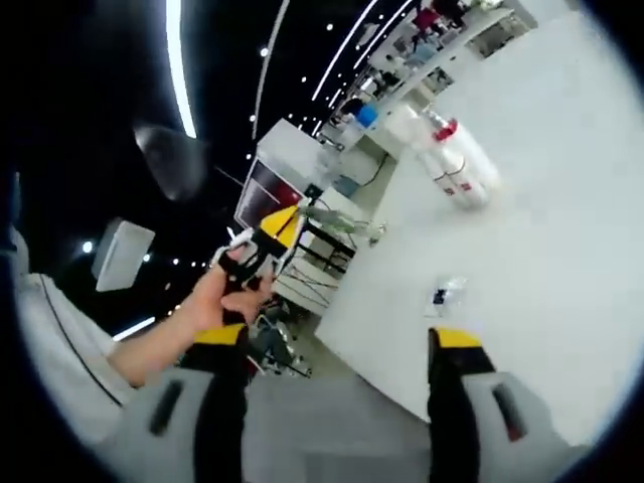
1. how far away is the small sachet located at (443, 294) from the camera in this shot
From the viewpoint of this photo, the small sachet located at (443, 294) is 252 mm away.
2. What's the camera depth reading for pixel (294, 208)?
Along the camera's viewing axis, pixel (294, 208) is 254 mm out.
3. So how far away from us is the red screen located at (264, 187) in this picture?
The red screen located at (264, 187) sits 712 mm from the camera.
4. Depth of pixel (437, 132) from the viewer?
Pixel (437, 132) appears at a camera distance of 244 mm.
5. How far is pixel (415, 69) from me, looking through this camera?
The z-distance from the camera to pixel (415, 69) is 3100 mm.
6. What distance separates pixel (401, 240) from the camera?
The camera sees pixel (401, 240) at a depth of 427 mm.
